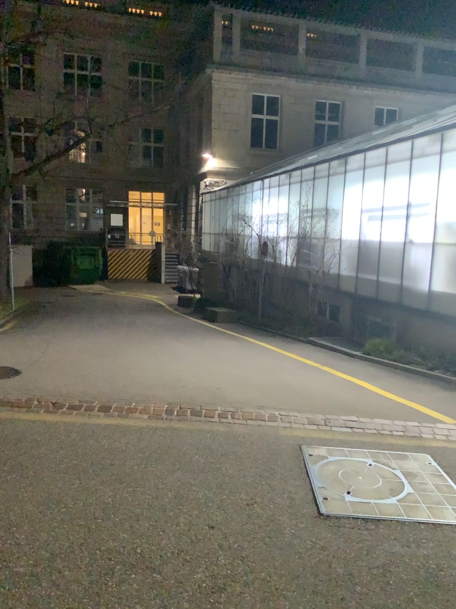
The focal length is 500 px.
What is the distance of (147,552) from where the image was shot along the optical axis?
107 inches

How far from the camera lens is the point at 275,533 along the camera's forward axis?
297 centimetres

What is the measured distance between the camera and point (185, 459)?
154 inches

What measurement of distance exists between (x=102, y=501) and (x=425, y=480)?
7.62 feet

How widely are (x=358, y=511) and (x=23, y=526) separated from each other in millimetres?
2043

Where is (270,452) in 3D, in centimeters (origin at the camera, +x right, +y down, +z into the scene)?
(36, 126, 412)

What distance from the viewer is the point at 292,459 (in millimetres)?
4004

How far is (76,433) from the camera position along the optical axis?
4.24 metres

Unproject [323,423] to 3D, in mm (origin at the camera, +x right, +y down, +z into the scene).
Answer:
(907, 1186, 4766)

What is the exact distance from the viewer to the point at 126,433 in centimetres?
432

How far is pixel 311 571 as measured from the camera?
8.68ft

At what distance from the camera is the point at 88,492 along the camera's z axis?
3.30 meters

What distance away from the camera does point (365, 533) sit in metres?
3.02

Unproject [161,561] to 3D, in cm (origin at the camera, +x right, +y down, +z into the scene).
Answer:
(-34, 138, 265)
